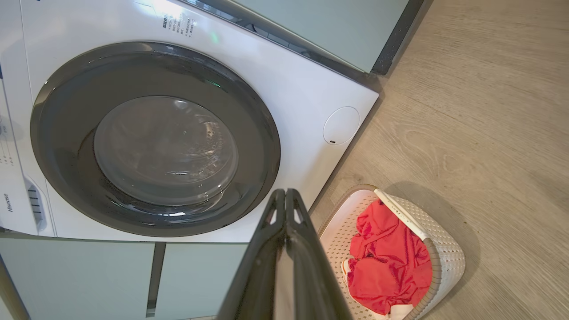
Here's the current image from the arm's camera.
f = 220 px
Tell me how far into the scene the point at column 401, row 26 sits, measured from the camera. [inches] It's about 20.2 inches away.
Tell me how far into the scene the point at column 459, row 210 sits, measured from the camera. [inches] It's about 15.7 inches away.
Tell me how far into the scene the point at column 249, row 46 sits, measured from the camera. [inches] It's about 16.8 inches away.
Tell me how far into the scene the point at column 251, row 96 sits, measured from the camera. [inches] It's about 17.2 inches away.
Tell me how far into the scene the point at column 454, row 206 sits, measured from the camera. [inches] It's about 16.1 inches away.
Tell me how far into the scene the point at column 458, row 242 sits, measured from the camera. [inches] It's about 15.3 inches away.
